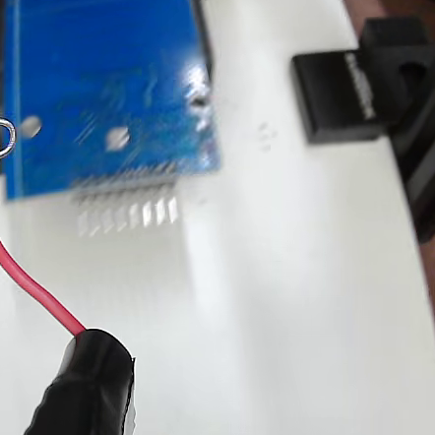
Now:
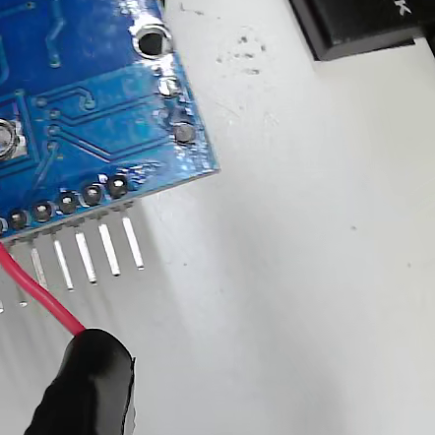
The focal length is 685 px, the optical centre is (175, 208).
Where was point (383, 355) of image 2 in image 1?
[328, 332]
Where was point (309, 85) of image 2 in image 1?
[301, 159]
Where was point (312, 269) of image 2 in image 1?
[286, 270]
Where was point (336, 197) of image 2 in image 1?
[308, 228]
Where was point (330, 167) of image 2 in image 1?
[307, 210]
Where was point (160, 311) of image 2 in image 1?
[186, 281]
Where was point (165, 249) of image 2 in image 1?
[195, 244]
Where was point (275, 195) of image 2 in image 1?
[268, 222]
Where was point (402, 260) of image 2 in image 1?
[348, 273]
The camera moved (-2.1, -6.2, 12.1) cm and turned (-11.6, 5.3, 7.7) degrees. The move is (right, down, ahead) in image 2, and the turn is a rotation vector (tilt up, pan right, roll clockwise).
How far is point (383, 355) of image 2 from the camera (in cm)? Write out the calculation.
In image 1: (328, 332)
Lens distortion: too large to triangulate
Estimated depth: about 20.8 cm
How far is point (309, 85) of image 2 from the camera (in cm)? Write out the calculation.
In image 1: (301, 159)
Lens distortion: too large to triangulate
Estimated depth: about 22.7 cm
